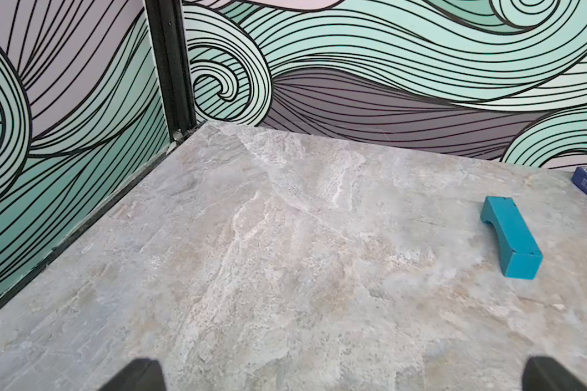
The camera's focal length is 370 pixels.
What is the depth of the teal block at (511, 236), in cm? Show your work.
Real size ≈ 7.5 cm
Edges: (495, 196), (528, 279)
Size in pixels = √((528 − 495)² + (279 − 196)²) = 89 px
Distance = focal length × real size / size in pixels = 370 × 7.5 / 89 = 31.2 cm
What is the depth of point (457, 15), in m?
0.434
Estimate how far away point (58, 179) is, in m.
0.353
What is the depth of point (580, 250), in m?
0.336
